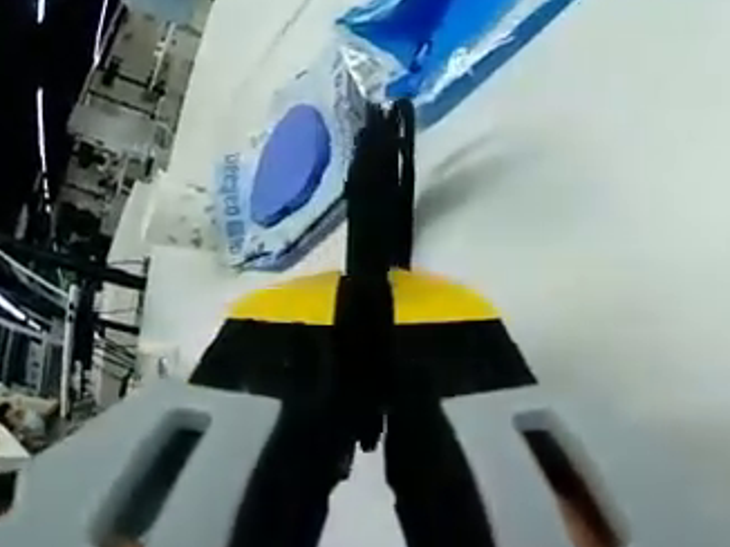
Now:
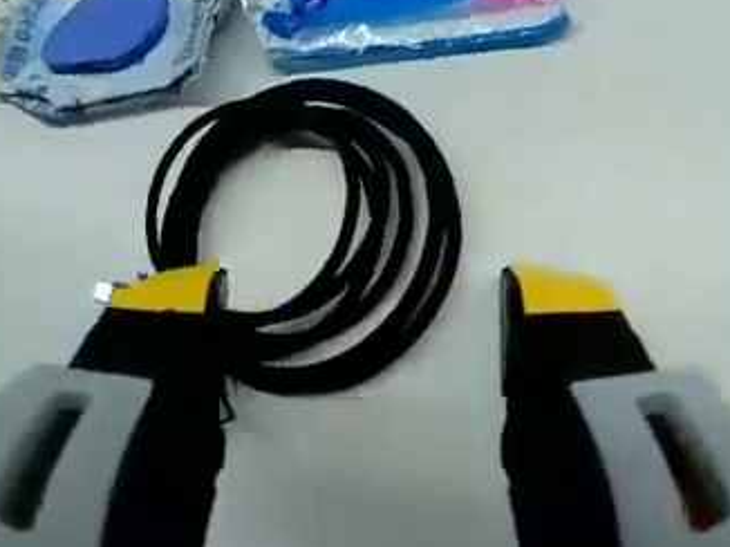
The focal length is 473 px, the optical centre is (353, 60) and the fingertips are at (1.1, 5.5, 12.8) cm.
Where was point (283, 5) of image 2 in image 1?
[398, 70]
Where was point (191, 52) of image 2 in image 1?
[345, 154]
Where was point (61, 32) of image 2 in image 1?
[258, 191]
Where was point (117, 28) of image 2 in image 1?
[294, 163]
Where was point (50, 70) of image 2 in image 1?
[262, 227]
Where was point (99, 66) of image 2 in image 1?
[294, 204]
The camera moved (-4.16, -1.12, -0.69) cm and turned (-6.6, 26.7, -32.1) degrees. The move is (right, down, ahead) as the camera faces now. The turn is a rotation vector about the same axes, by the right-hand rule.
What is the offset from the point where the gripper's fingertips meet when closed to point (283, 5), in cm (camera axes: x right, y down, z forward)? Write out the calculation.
Match in image 1: (398, 70)
Lens distortion: small
With the camera's turn undone = (398, 70) rotated by (6.6, -26.7, 32.1) degrees = (183, -24)
Shift in x = 183 − 283 = -100 px
Pixels from centre = 183 − 353 = -170 px
Depth = (focal length × move right − pixels from centre × move ahead) / shift = (473 × (-4.16) − (-170) × (-0.69)) / (-100) = (-1967.68 − 117.3) / (-100) = -2084.98 / (-100) = 20.8 cm
Right of the camera = (x − centre x) × depth / focal length = (283 − 353) × 20.8 / 473 = -3.1 cm
Down from the camera = (y − centre y) × depth / focal length = (5 − 60) × 20.8 / 473 = -2.4 cm
Offset = (right, down, depth) − fingertips = (-3.1, -2.4, 20.8) − (1.1, 5.5, 12.8) = (-4.2, -7.9, 8.0) cm
If I closed now, would that point be between the fingertips? no
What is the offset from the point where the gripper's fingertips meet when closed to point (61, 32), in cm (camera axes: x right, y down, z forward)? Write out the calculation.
Match in image 1: (258, 191)
Lens distortion: too large to triangulate
Depth by eye ≈ 27.0 cm
Right of the camera ≈ -19.3 cm
Down from the camera ≈ -1.9 cm
Offset = (right, down, depth) − fingertips = (-19.3, -1.9, 27.0) − (1.1, 5.5, 12.8) = (-20.4, -7.4, 14.2) cm
If I closed now, would that point be between the fingertips? no
